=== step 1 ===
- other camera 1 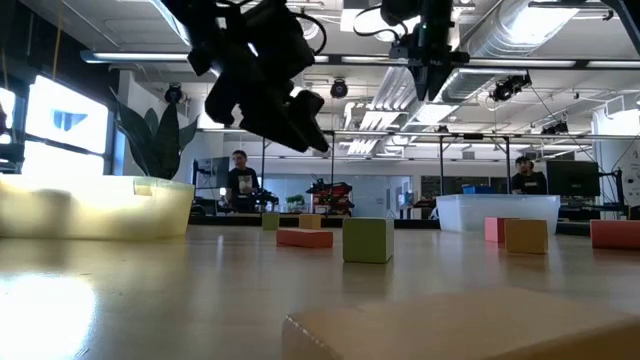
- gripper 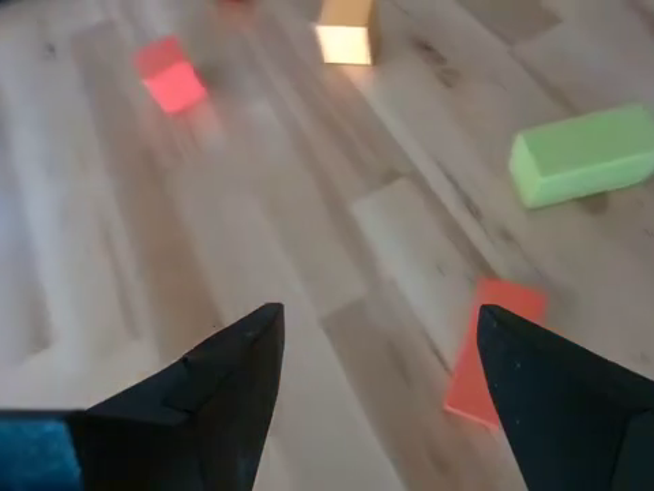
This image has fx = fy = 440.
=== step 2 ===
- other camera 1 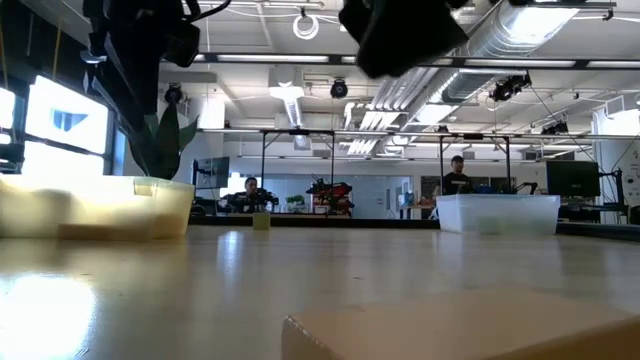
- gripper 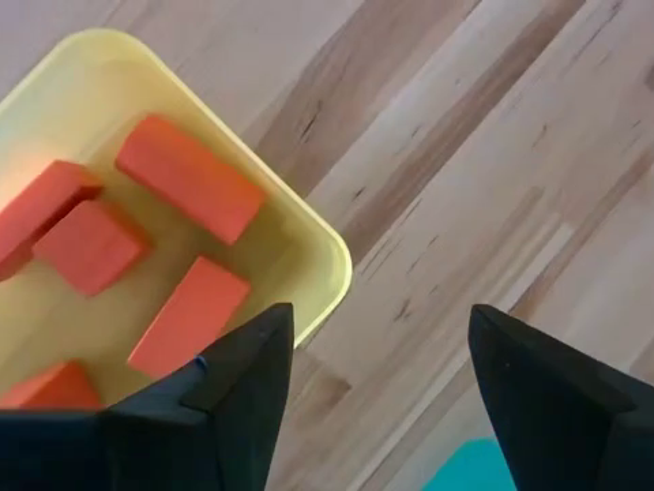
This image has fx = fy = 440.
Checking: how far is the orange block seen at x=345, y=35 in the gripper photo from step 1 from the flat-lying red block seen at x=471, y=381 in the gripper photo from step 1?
approximately 8.2 inches
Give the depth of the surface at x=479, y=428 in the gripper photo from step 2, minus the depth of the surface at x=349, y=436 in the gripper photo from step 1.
2.6 inches
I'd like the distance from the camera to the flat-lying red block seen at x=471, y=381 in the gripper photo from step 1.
approximately 7.2 inches
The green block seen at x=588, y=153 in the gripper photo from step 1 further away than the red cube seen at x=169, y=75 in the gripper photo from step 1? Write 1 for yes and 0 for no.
0
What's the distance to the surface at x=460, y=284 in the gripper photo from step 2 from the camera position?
approximately 9.7 inches
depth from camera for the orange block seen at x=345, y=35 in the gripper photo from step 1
approximately 10.5 inches
